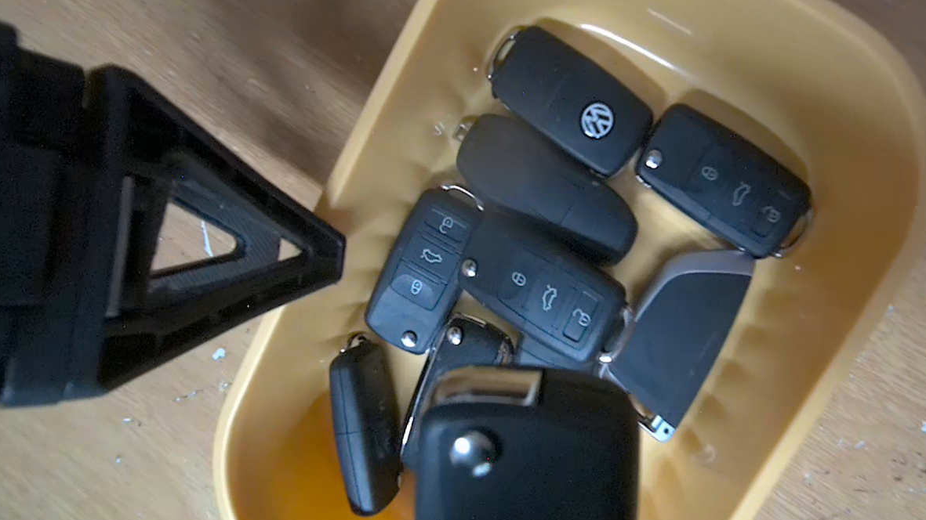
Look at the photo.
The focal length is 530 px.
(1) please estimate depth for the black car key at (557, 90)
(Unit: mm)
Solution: 207
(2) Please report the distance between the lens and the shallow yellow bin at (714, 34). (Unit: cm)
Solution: 19.3
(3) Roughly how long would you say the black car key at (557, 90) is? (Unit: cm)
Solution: 6.6
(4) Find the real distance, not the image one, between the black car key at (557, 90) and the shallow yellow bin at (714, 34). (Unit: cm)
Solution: 5.9
